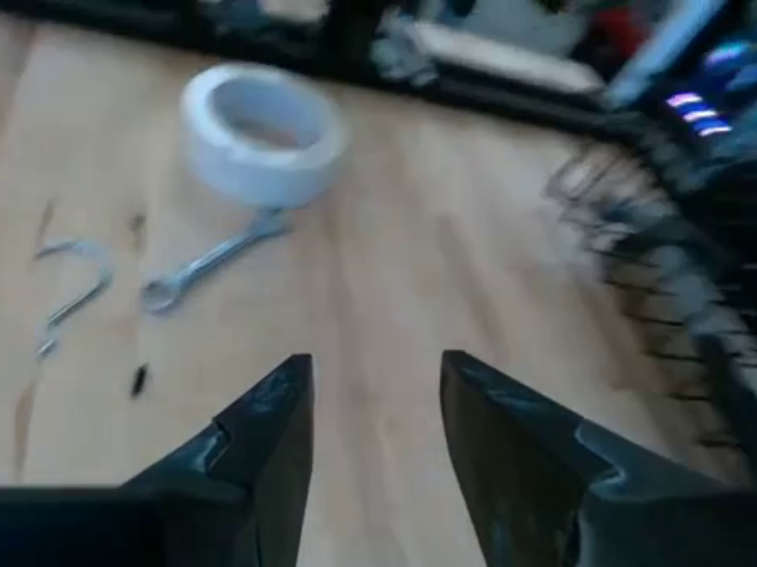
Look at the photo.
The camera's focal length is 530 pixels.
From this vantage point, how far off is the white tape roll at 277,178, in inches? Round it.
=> 14 in.
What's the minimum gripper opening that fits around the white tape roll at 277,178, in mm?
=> 115 mm.
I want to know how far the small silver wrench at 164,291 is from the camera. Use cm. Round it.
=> 30 cm.
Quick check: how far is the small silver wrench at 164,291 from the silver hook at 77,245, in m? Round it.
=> 0.06 m.
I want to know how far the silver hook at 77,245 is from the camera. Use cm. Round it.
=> 30 cm.
